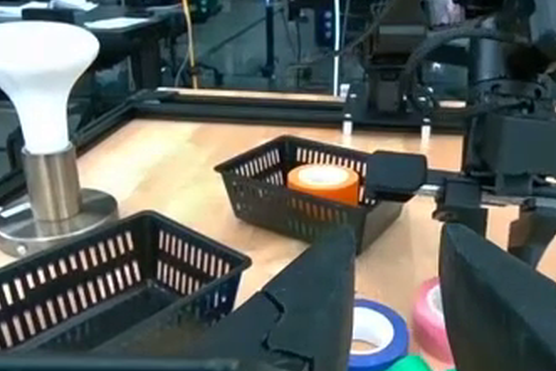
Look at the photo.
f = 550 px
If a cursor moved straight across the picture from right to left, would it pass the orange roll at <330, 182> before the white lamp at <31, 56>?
Yes
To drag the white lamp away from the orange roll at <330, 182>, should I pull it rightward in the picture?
No
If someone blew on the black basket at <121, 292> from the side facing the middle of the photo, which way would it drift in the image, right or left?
Left
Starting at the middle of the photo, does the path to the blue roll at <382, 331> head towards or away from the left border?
Away from
